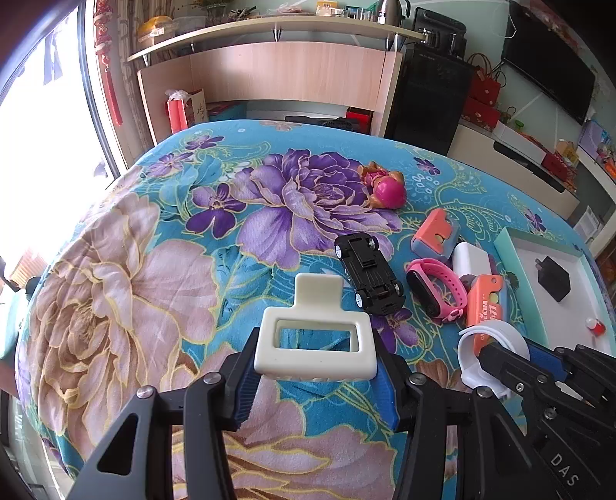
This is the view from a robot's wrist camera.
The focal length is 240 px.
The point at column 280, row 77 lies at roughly 102.5 cm from the camera.
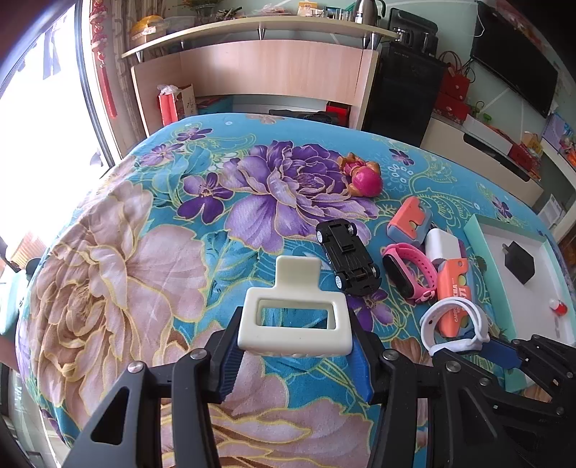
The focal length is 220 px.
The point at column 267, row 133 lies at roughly 33.5 cm from the camera.
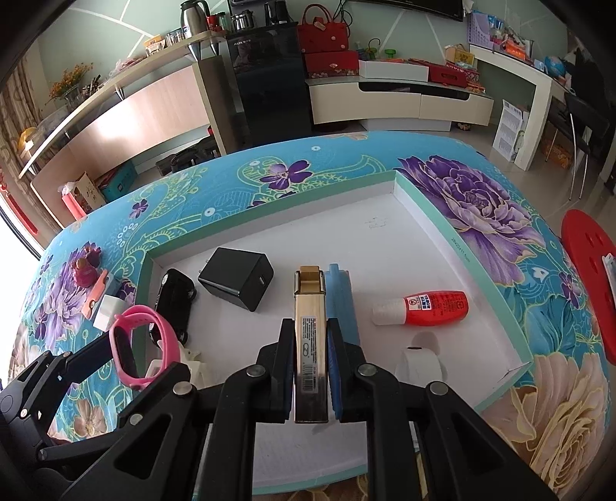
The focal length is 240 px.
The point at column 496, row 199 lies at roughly 22.7 cm from the camera.
